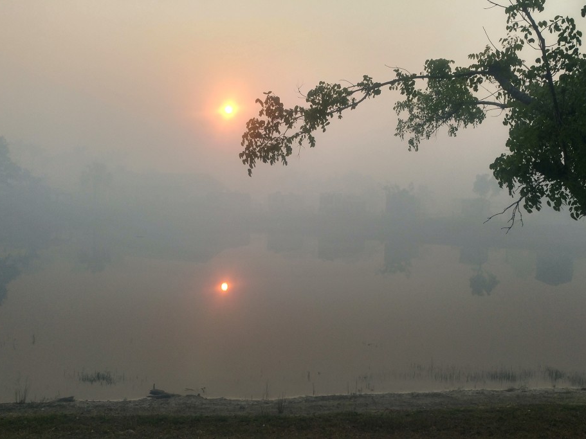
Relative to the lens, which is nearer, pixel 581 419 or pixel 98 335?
pixel 581 419

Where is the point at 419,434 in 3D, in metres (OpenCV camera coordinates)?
(2.04, 3.49, 8.05)

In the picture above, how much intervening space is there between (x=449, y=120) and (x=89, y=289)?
68.5 feet

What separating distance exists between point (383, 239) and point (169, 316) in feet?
170

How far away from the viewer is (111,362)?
14.4m

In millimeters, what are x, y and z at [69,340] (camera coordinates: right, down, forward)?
(-7638, 4160, 16725)

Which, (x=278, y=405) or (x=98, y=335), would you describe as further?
(x=98, y=335)

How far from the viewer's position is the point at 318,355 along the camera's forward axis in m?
15.9

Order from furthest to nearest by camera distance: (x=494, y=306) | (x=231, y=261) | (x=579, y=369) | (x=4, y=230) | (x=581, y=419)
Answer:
(x=4, y=230), (x=231, y=261), (x=494, y=306), (x=579, y=369), (x=581, y=419)

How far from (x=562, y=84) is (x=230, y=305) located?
56.8 ft

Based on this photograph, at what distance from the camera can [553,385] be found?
1332 centimetres

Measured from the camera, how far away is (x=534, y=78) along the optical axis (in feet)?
34.4

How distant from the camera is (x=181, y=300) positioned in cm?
2436

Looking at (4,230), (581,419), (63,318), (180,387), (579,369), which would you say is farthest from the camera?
(4,230)

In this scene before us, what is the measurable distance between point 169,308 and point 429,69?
16028 millimetres

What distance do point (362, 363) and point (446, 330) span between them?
6327 mm

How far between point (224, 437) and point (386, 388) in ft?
20.1

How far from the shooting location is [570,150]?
8.88 m

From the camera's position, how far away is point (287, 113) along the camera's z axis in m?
11.2

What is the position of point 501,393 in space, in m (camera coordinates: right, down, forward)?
(4.85, 4.05, 11.63)

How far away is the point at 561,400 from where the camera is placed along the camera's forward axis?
34.8 feet

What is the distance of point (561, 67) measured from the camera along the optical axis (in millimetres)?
9636

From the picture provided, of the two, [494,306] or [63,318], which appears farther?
[494,306]
